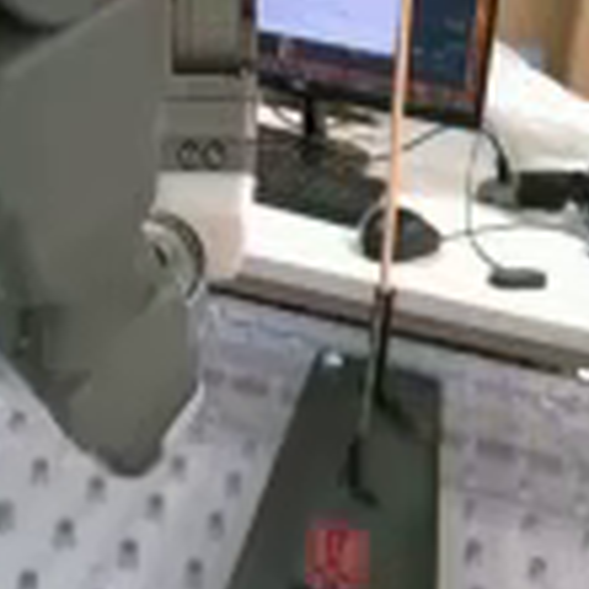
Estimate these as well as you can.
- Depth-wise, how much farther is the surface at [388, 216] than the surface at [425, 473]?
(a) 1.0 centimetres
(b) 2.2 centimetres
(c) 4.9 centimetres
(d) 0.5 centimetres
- c
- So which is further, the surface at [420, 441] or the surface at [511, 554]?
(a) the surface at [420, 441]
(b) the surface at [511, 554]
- a
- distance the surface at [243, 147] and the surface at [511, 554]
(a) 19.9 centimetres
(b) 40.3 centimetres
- a
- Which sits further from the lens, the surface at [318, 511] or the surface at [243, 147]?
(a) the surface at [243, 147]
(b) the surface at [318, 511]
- b
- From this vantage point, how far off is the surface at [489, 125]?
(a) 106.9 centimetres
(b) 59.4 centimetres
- a
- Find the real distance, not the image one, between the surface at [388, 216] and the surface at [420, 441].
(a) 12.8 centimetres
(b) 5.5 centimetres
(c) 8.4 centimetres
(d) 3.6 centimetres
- c
